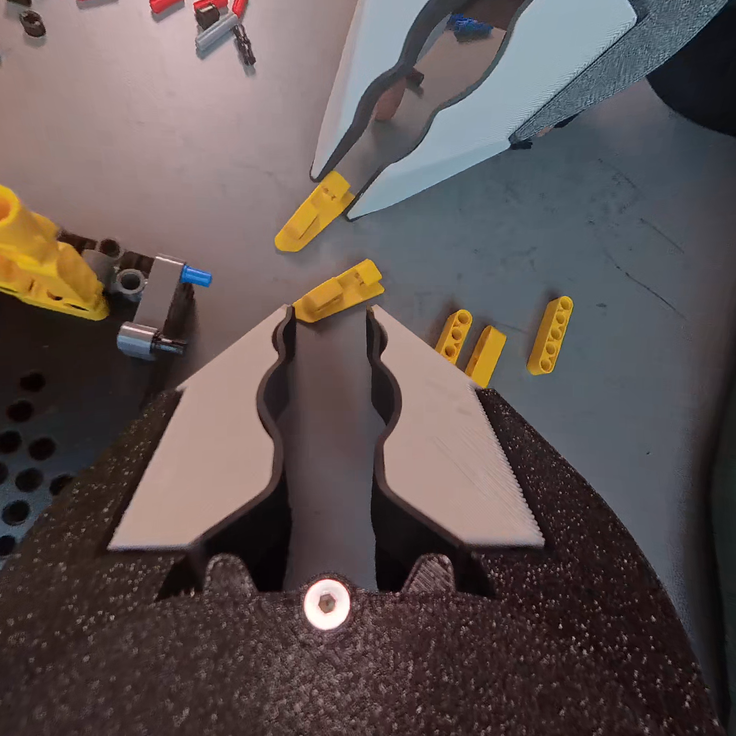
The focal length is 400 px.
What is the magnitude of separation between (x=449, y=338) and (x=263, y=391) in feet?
0.310

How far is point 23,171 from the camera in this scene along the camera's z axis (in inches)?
5.10

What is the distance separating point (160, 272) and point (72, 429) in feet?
0.162

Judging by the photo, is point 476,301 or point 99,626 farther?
point 476,301

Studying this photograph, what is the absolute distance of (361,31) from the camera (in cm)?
12.6

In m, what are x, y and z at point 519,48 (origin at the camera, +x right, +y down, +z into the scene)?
(0.045, -0.096, 0.120)

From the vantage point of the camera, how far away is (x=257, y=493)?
70 mm

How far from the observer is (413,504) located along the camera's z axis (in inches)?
2.81

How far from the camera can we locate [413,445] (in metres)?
0.083

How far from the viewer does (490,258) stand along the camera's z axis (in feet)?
0.621

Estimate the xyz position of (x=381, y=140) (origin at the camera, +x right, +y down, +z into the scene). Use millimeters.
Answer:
(6, -105, 181)

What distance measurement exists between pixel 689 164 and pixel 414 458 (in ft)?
0.926

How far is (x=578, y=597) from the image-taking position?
0.199 ft

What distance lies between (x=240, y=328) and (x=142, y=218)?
55mm

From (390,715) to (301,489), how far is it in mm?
104

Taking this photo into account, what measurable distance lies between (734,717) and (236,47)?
1.106ft

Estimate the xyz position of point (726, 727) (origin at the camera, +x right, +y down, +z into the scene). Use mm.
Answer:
(148, 148, 184)

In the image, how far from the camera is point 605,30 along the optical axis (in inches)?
4.48

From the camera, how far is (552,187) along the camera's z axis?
0.209 m

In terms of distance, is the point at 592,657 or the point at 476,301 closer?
the point at 592,657
